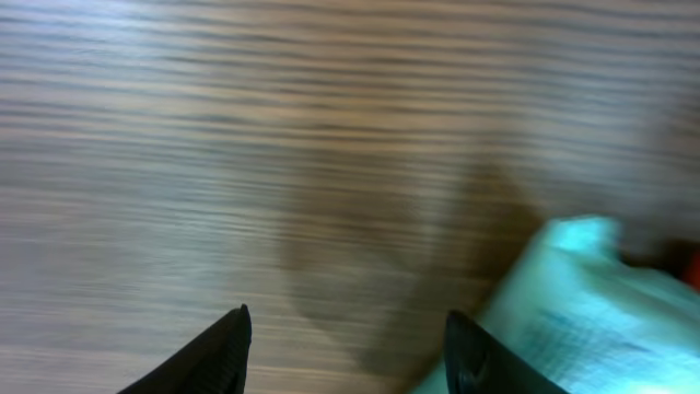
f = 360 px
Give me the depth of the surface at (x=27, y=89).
88 millimeters
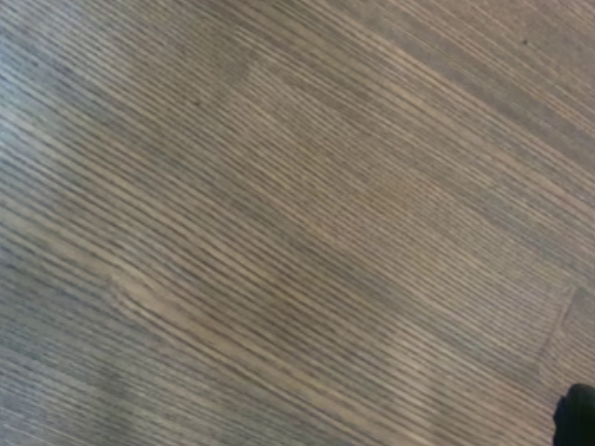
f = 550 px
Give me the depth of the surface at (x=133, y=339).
178 millimeters
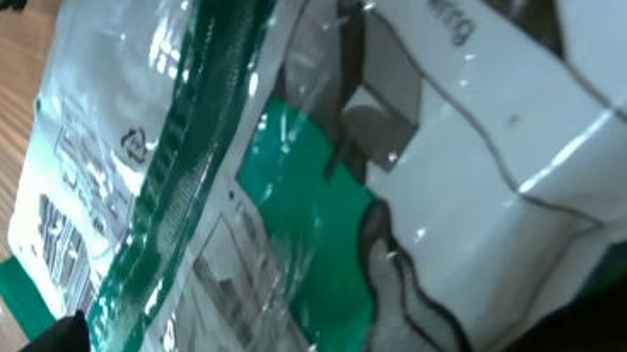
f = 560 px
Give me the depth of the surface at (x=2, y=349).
300 millimeters
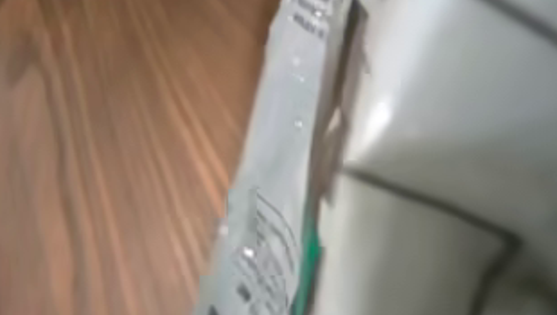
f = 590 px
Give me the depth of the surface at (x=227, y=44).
284 millimeters
